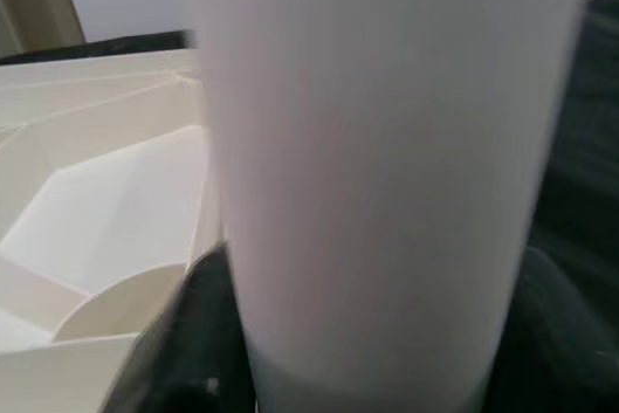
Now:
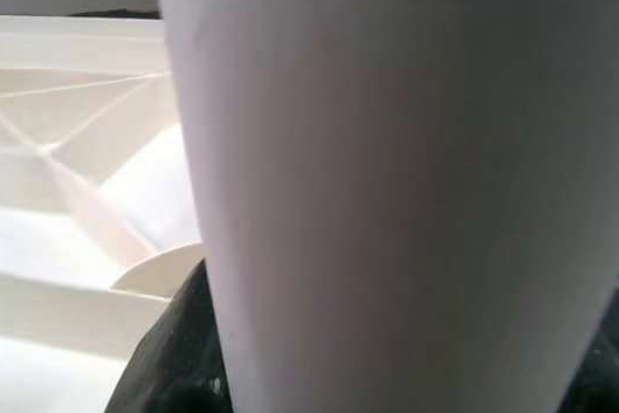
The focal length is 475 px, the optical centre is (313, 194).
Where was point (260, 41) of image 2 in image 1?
[235, 45]
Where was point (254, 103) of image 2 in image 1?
[236, 97]
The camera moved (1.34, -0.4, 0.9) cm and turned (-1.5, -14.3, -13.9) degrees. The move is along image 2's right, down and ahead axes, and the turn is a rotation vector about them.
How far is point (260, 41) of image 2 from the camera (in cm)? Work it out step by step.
Match in image 1: (235, 45)
Lens distortion: small
Corrected for the turn = (235, 45) rotated by (1.5, 14.3, 13.9) degrees = (393, 31)
Disparity in x = 393 − 260 = 133 px
Pixels from centre = 393 − 313 = 80 px
Depth = (focal length × move right − pixels from centre × move ahead) ÷ disparity = (475 × 1.34 − 80 × 0.9) ÷ 133 = (636.5 − 72) ÷ 133 = 564.5 ÷ 133 = 4.2 cm
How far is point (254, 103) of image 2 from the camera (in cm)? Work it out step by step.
Match in image 1: (236, 97)
Lens distortion: small
Corrected for the turn = (236, 97) rotated by (1.5, 14.3, 13.9) degrees = (381, 83)
Disparity in x = 381 − 254 = 127 px
Pixels from centre = 381 − 313 = 68 px
Depth = (focal length × move right − pixels from centre × move ahead) ÷ disparity = (475 × 1.34 − 68 × 0.9) ÷ 127 = (636.5 − 61.2) ÷ 127 = 575.3 ÷ 127 = 4.5 cm
